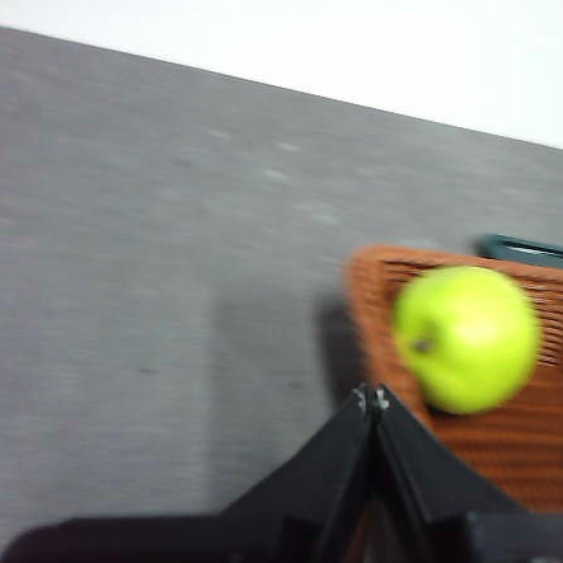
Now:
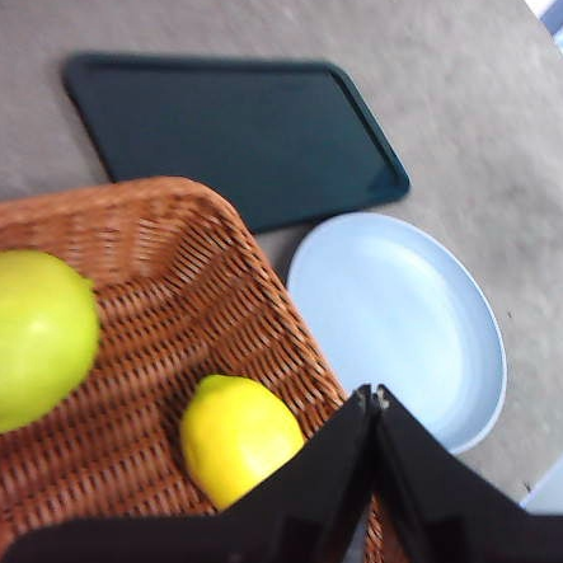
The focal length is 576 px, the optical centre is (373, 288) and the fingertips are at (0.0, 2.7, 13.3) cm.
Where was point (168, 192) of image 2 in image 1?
out of view
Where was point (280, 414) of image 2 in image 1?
out of view
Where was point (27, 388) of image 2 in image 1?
[489, 352]
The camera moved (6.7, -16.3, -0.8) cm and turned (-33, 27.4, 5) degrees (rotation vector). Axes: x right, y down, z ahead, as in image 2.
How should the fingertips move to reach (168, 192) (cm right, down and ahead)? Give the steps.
Same point in image 1: out of view, so can't triangulate
Depth by eye ≈ 33.0 cm
Right of the camera = (x - centre x) × depth / focal length = (168 - 373) × 33.0 / 576 = -11.7 cm
Down from the camera = (y - centre y) × depth / focal length = (192 - 288) × 33.0 / 576 = -5.5 cm
From the fingertips = (right, down, depth) - fingertips = (-11.7, -5.5, 33.0) - (0.0, 2.7, 13.3) = (-11.7, -8.2, 19.7) cm
If I closed now, would that point be between the fingertips? no
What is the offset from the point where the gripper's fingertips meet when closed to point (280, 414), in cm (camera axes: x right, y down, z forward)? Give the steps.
Same point in image 1: out of view, so can't triangulate
Depth by eye ≈ 30.2 cm
Right of the camera = (x - centre x) × depth / focal length = (280 - 373) × 30.2 / 576 = -4.9 cm
Down from the camera = (y - centre y) × depth / focal length = (414 - 288) × 30.2 / 576 = 6.6 cm
From the fingertips = (right, down, depth) - fingertips = (-4.9, 6.6, 30.2) - (0.0, 2.7, 13.3) = (-4.9, 3.9, 16.9) cm
If I closed now, would that point be between the fingertips? no
